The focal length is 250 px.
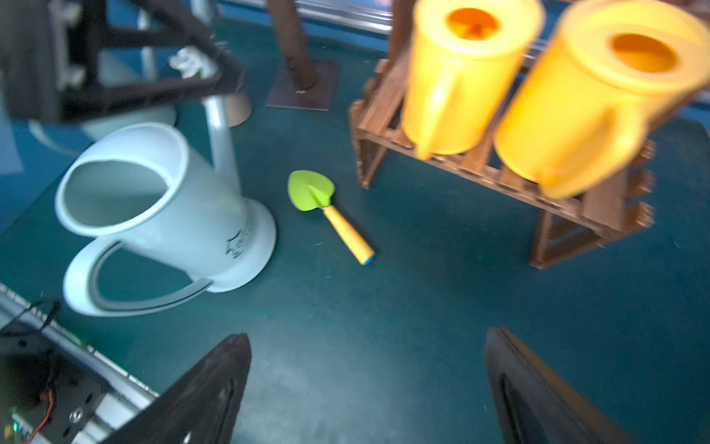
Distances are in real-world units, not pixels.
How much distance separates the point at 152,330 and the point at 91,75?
397 millimetres

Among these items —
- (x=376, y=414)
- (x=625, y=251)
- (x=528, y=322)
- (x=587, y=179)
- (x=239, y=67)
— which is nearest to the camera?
(x=239, y=67)

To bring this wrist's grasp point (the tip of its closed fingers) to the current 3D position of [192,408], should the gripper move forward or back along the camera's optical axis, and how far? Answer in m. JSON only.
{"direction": "back", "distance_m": 0.031}

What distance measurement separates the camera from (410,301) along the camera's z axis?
36.6cm

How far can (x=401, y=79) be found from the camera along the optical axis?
33.8 centimetres

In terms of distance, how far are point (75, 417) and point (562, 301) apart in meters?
0.671

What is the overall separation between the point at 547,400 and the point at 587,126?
0.194 metres

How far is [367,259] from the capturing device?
0.373 m

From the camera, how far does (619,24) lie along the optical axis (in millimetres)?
168

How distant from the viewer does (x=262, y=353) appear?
35.1 cm

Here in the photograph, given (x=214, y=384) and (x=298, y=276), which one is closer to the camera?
(x=214, y=384)

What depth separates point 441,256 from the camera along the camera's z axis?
0.389 metres

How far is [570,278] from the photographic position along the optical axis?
0.364 m

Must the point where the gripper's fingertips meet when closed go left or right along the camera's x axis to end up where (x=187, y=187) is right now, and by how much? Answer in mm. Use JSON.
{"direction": "left", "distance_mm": 160}

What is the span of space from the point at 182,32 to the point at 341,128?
0.399 meters

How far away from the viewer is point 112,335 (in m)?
0.376

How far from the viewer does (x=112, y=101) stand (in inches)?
4.45

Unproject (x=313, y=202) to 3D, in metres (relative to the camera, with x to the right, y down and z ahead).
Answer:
(-0.068, -0.013, 0.412)

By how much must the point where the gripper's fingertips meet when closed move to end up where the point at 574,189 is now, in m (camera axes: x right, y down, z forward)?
(0.172, -0.066, 0.101)

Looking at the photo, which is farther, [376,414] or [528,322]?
[528,322]

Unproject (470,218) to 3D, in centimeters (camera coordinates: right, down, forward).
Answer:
(19.2, 1.1, 41.2)

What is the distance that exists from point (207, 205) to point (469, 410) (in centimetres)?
38.4

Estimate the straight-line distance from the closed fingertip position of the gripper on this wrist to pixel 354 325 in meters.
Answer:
0.282

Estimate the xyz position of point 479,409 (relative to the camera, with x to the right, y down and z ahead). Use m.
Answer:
(0.155, 0.230, 0.309)

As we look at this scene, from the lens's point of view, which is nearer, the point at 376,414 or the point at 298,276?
the point at 376,414

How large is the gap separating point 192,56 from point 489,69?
201 millimetres

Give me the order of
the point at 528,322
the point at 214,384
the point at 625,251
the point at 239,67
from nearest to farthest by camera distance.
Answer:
the point at 214,384 → the point at 239,67 → the point at 528,322 → the point at 625,251
